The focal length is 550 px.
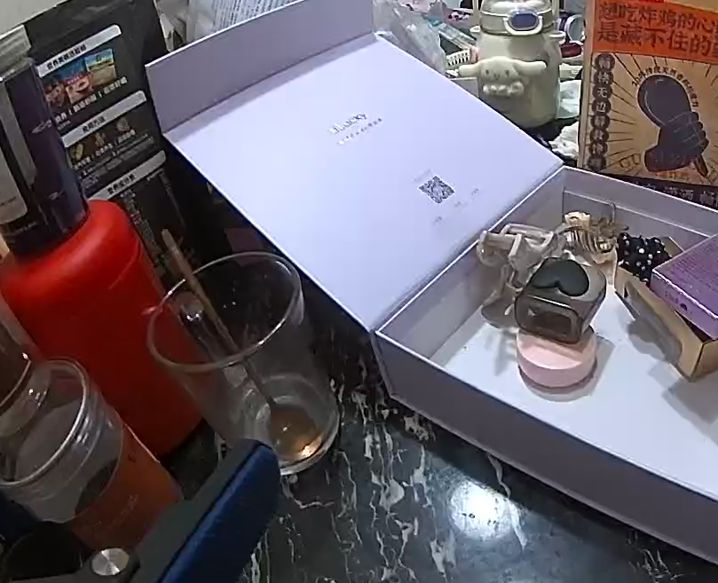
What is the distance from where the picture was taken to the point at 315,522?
29.1cm

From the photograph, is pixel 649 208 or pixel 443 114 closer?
pixel 649 208

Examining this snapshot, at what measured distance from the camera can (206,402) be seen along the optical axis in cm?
26.5

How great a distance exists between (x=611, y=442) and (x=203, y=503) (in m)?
0.254

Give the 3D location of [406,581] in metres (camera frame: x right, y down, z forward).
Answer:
(0.017, 0.149, 0.252)

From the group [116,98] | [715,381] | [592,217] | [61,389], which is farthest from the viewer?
[592,217]

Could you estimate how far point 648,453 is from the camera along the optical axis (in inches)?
10.36

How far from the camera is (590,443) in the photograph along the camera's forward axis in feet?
0.734

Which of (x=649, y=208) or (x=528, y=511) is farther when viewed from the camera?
(x=649, y=208)

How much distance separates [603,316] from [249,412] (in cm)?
24.1

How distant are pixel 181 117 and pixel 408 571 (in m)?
0.339

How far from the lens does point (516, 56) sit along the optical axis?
0.515 metres

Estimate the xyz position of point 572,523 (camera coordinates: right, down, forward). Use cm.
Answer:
(10.6, 12.3, 25.1)

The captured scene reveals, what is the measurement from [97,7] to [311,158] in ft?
0.661

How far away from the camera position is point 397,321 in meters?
0.320

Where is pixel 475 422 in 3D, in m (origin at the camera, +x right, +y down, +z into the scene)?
(0.062, 0.072, 0.287)

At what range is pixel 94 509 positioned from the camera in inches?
9.61

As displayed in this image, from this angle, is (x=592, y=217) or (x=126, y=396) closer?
(x=126, y=396)

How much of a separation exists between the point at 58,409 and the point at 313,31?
0.347m

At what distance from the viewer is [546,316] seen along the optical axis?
0.998 feet

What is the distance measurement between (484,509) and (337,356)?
155 millimetres

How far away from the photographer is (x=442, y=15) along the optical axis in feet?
2.668

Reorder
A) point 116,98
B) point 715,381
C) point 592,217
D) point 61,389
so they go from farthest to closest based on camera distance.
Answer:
point 592,217
point 116,98
point 715,381
point 61,389
